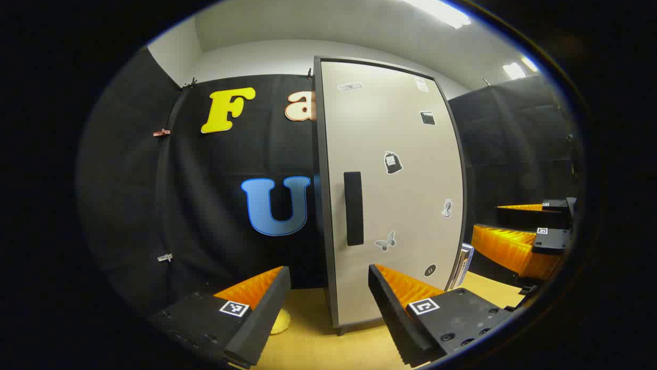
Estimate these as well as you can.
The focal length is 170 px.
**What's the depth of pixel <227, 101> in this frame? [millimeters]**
approximately 674 millimeters

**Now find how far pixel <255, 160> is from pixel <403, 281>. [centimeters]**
approximately 77.9 centimeters

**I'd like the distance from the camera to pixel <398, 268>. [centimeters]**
approximately 32.2 centimeters

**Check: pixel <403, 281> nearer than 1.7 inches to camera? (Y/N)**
N

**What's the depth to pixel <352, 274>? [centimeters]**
approximately 31.7 centimeters

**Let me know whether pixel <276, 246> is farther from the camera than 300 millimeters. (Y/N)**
Y

